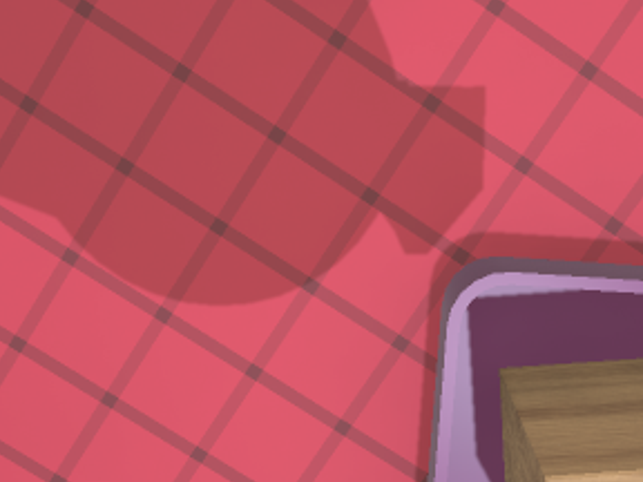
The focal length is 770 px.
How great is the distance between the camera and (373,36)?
0.20 m

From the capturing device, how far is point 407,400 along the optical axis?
0.695 feet

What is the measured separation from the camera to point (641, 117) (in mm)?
193

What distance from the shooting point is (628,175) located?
196 millimetres

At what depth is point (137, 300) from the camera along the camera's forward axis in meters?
0.21

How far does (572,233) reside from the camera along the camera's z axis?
200 millimetres

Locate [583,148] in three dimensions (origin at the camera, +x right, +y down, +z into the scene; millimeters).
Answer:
(69, -24, 196)

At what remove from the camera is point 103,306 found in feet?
0.71

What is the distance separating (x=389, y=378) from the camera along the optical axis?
21.1cm

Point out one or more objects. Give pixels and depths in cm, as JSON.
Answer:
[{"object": "tray", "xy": [572, 326], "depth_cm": 20.1}]

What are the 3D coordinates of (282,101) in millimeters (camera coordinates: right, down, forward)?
(-10, -36, 201)

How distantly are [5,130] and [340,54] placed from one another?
0.298 ft
